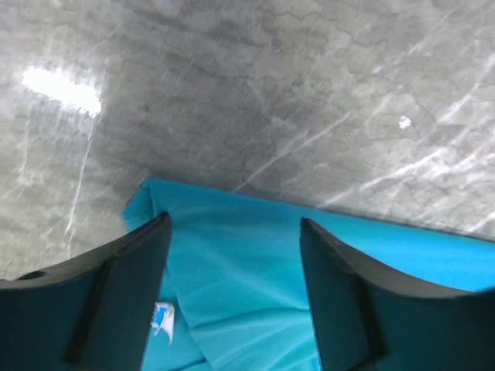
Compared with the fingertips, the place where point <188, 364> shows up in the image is lower.
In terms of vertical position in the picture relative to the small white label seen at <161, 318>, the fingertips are further up.
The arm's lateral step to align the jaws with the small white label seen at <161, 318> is 1.9 inches to the left.
